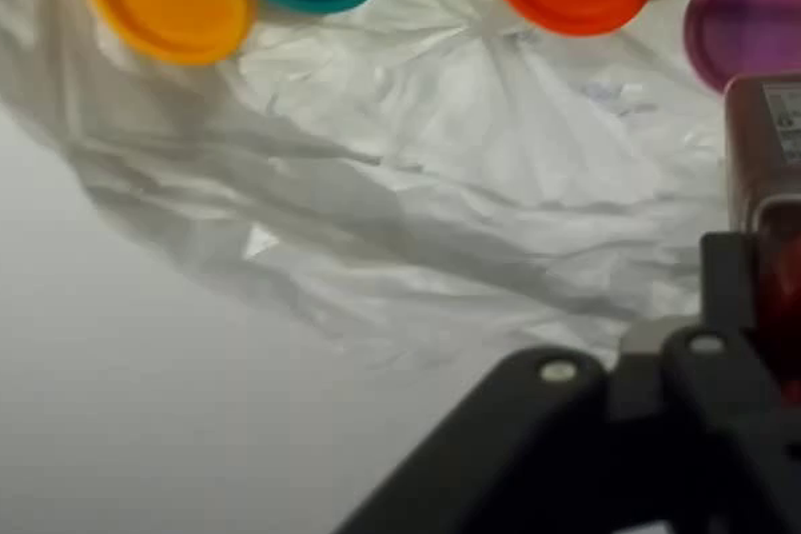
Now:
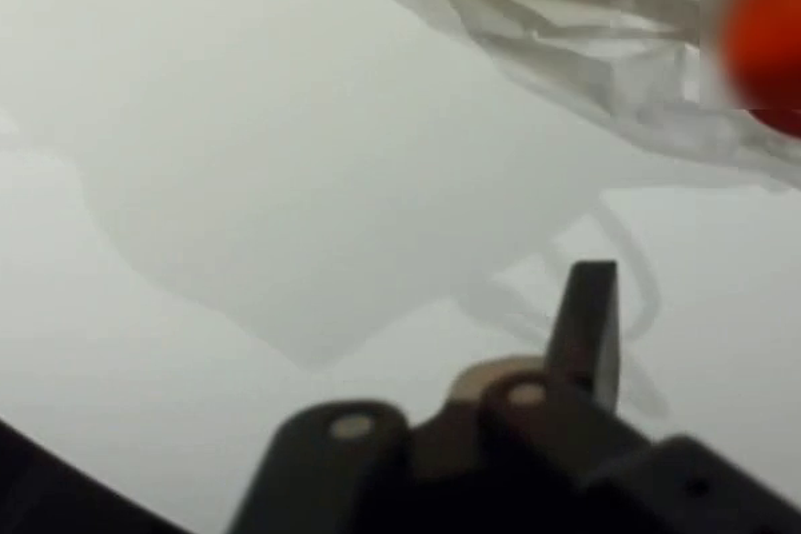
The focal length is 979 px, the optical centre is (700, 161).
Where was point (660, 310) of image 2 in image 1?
[232, 346]
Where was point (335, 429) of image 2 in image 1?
on the gripper
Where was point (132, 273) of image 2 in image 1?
out of view
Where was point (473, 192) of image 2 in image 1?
[94, 221]
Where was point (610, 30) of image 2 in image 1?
[210, 191]
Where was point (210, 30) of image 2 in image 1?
out of view
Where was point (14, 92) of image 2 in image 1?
out of view
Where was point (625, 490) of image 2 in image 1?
on the gripper
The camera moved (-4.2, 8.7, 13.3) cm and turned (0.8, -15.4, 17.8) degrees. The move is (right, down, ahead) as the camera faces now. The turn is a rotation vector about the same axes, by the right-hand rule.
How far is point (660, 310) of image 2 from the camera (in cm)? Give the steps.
Match in image 1: (232, 346)
Lens distortion: small
With the camera's turn undone = (232, 346) rotated by (-0.8, 15.4, -17.8) degrees = (593, 431)
Parallax in y = 431 − 310 = 121 px
Pixels from centre = 431 − 161 = 270 px
Depth = (focal length × move down − pixels from centre × move ahead) / parallax = (979 × 8.7 − 270 × 13.3) / 121 = (8517.3 − 3591) / 121 = 4926.3 / 121 = 40.7 cm
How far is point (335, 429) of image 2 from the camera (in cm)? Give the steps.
Match in image 1: it moves with the camera, so can't triangulate
Depth ≈ 10.5 cm
